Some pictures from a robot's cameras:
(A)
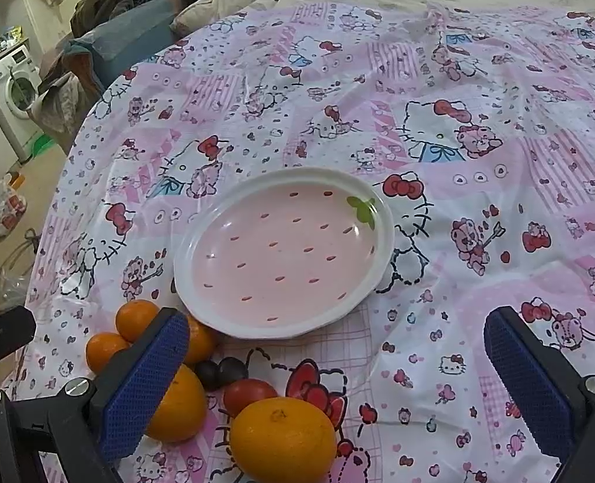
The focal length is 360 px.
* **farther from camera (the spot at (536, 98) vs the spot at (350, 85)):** the spot at (350, 85)
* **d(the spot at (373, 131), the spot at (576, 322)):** 32.2cm
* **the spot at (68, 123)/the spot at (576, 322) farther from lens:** the spot at (68, 123)
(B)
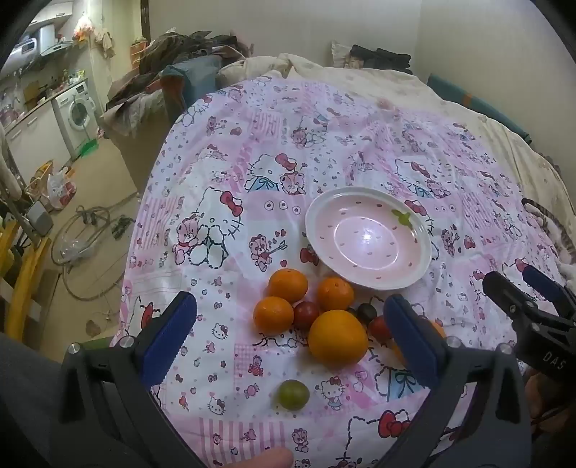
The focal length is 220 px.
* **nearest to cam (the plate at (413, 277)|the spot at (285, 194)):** the plate at (413, 277)
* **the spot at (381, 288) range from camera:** 23.7cm
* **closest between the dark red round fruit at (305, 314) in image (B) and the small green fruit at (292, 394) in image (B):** the small green fruit
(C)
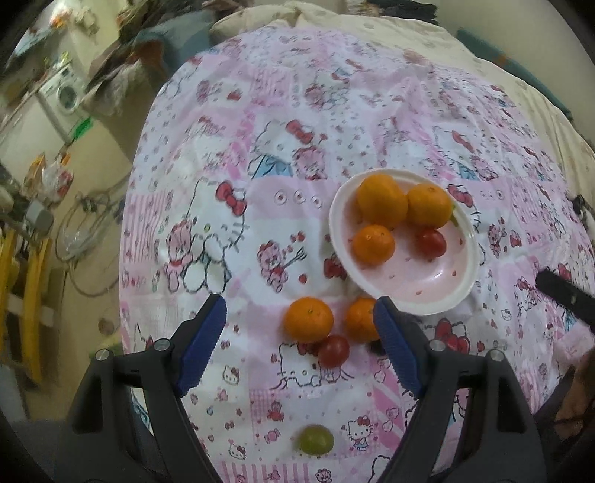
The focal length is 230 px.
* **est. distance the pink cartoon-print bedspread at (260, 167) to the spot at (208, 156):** 7.3cm
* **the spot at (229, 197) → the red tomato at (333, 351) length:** 19.8cm
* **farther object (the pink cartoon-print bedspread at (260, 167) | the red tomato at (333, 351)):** the pink cartoon-print bedspread
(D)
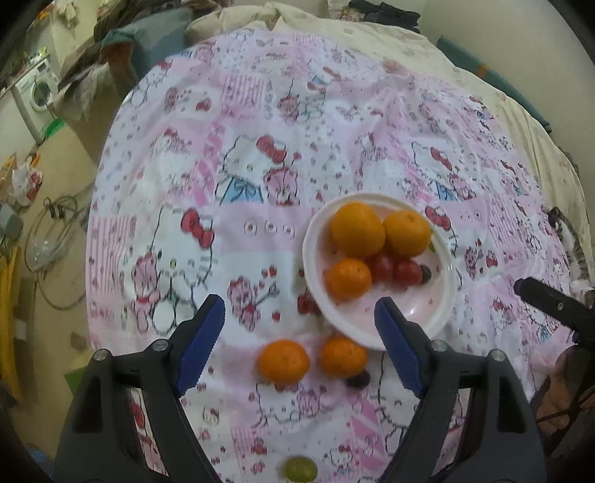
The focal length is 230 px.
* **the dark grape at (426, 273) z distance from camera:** 24.7cm
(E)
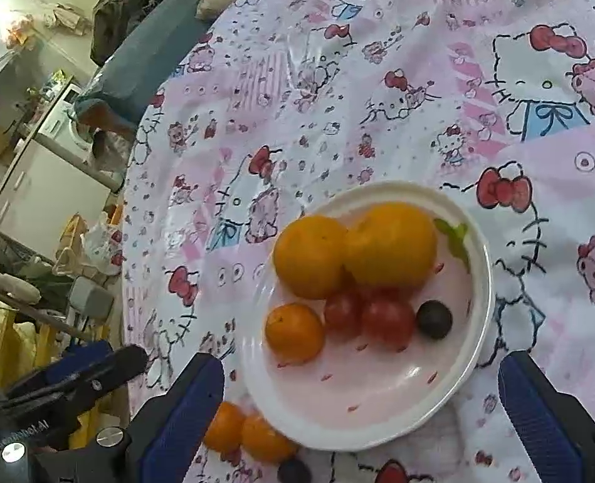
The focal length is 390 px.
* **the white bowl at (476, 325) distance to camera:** 19.2cm
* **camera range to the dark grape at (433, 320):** 21.8cm
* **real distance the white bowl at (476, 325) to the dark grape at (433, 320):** 3.1cm
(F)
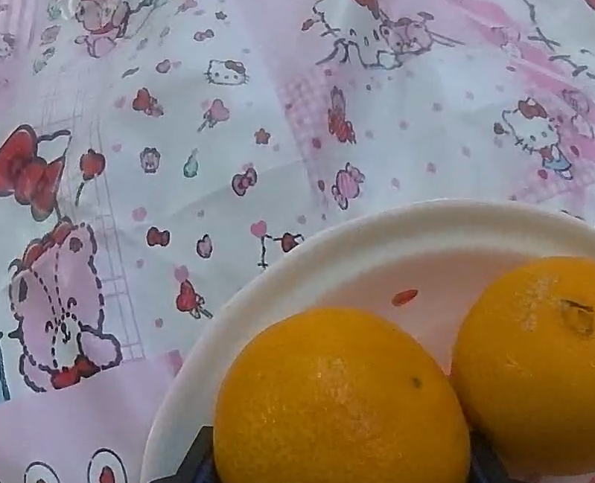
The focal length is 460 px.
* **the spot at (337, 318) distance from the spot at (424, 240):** 5.1cm
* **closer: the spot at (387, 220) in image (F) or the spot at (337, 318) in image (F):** the spot at (337, 318) in image (F)
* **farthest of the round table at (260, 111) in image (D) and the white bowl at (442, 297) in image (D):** the round table
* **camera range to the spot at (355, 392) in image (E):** 24.3cm
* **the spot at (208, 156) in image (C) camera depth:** 27.6cm
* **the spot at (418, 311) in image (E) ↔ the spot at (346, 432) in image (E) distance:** 8.7cm
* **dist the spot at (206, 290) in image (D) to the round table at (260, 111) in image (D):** 31.6cm
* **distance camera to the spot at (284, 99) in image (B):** 60.9cm
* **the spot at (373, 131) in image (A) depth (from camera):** 42.5cm
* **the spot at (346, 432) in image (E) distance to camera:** 21.1cm
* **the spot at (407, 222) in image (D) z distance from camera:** 23.9cm
